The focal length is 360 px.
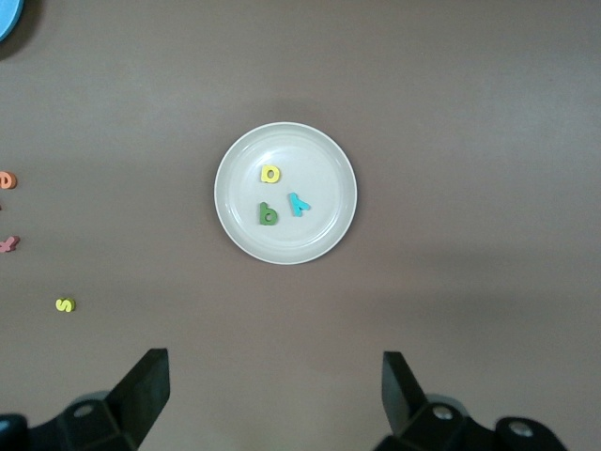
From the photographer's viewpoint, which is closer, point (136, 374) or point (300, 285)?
point (136, 374)

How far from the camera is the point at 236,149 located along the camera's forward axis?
1.646 ft

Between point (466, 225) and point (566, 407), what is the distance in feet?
1.107

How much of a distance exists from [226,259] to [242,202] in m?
0.093

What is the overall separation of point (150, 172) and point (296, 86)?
24.5 cm

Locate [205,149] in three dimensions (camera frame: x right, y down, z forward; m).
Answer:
(-0.141, -0.111, 0.525)

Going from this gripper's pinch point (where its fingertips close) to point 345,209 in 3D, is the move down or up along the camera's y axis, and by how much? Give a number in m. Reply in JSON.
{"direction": "up", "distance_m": 0.084}

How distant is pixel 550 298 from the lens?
21.35 inches

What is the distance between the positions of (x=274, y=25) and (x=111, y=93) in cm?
25.1

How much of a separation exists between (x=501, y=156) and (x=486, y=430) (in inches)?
19.44

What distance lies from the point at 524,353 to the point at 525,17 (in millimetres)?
485

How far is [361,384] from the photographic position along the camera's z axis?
1.891ft

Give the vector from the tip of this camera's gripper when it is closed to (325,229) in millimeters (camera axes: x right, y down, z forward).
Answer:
(43, -56, 364)

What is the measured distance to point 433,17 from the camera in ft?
1.592

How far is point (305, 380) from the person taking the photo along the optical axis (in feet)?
1.901

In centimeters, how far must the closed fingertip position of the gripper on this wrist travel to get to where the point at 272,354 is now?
43.7

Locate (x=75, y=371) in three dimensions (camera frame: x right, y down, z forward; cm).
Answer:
(-37.5, 23.9, 59.4)

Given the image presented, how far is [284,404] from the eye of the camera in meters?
0.588

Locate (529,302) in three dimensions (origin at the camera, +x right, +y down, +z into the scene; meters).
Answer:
(0.342, 0.113, 0.544)

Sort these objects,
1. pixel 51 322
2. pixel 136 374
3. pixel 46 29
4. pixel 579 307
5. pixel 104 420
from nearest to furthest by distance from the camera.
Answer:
pixel 104 420 → pixel 136 374 → pixel 46 29 → pixel 579 307 → pixel 51 322

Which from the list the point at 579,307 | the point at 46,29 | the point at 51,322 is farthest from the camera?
the point at 51,322

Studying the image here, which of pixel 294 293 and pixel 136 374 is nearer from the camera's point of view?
pixel 136 374

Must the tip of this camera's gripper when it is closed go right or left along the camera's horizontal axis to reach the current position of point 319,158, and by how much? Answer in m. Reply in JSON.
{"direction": "right", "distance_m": 0.035}

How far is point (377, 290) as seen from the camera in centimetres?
55.0

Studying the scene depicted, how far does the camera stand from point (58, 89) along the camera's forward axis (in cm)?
51.7

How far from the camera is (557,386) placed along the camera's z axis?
1.846ft

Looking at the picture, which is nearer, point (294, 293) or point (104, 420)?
point (104, 420)
